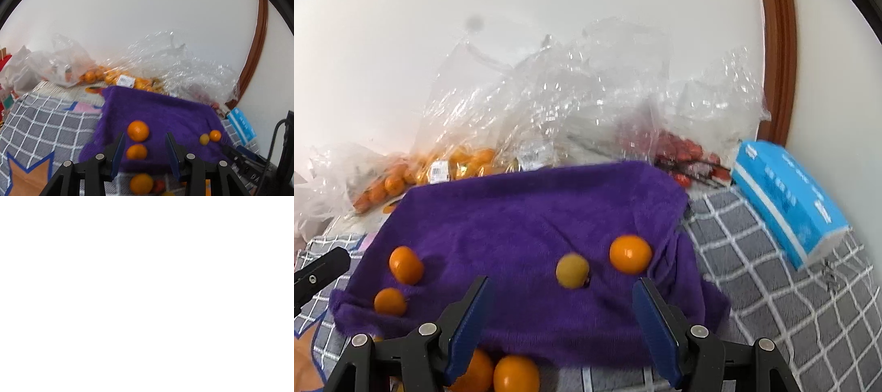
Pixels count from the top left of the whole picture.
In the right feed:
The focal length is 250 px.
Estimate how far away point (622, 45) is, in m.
0.18
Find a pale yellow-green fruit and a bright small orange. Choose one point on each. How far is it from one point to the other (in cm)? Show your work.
Pale yellow-green fruit: pixel (571, 271), depth ≈ 19.3 cm
Bright small orange: pixel (629, 253), depth ≈ 19.2 cm
Gap in the image plane ≈ 4.8 cm
Depth gap = 19.3 - 19.2 = 0.1 cm
Straight-line distance = sqrt(gap in the image plane^2 + depth gap^2) = sqrt(4.8^2 + 0.1^2) = 4.8 cm
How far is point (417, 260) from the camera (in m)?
0.22
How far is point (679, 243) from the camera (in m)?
0.18
